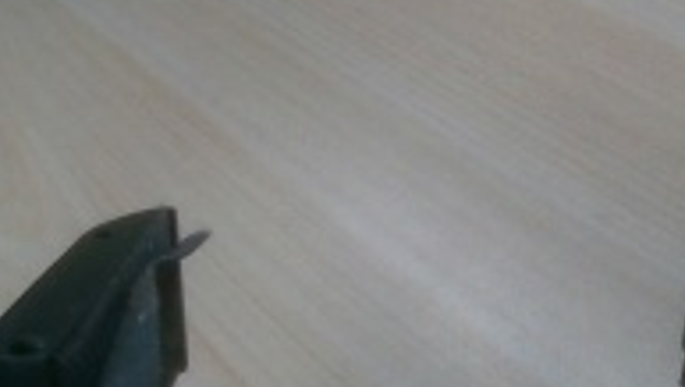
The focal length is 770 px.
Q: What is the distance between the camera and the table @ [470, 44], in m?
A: About 0.188 m from the camera.
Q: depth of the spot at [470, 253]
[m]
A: Depth: 0.155 m.
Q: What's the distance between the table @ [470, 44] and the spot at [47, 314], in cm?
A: Roughly 13.8 cm.
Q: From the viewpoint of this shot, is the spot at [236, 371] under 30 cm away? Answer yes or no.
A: yes
